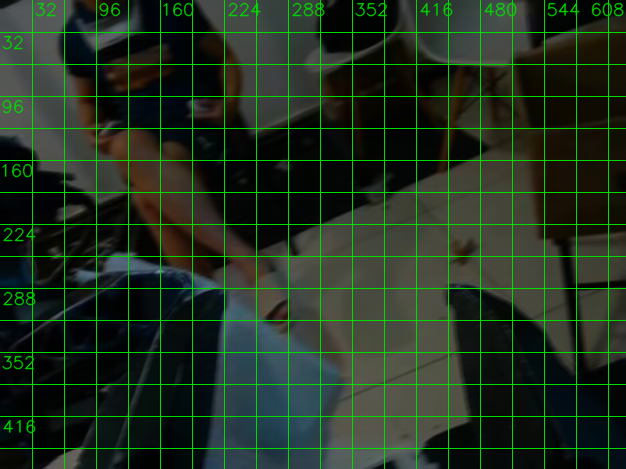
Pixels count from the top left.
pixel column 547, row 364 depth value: 78 mm
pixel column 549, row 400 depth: 72 mm
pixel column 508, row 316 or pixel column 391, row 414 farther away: Pixel column 391, row 414
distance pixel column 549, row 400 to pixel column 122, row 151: 1161 mm
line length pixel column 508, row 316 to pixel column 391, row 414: 965 mm
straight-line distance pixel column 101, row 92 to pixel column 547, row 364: 1558 mm
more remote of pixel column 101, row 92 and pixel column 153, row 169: Pixel column 101, row 92
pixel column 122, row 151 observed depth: 1118 mm
